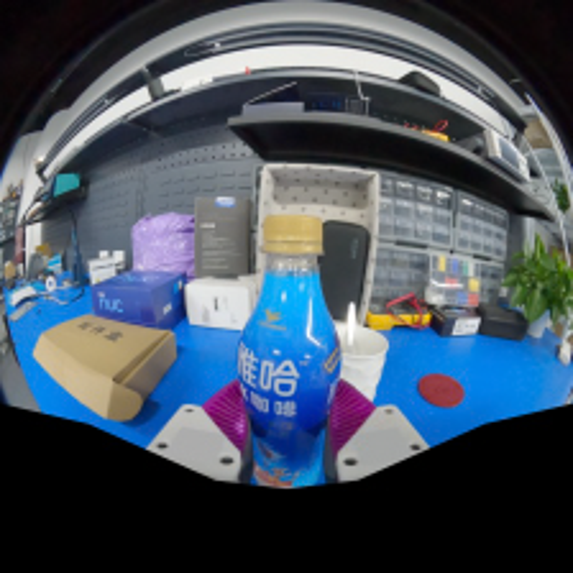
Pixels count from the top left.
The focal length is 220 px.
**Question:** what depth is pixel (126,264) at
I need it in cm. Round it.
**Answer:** approx. 84 centimeters

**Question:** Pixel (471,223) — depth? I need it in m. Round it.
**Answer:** approx. 0.47 meters

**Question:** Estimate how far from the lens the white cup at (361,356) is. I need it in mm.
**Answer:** approx. 212 millimeters

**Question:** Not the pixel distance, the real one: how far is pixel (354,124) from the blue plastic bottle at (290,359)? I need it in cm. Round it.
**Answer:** approx. 45 centimeters

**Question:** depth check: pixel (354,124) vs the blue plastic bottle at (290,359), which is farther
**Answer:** pixel (354,124)

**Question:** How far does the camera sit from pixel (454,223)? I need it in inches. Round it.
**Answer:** approx. 19 inches

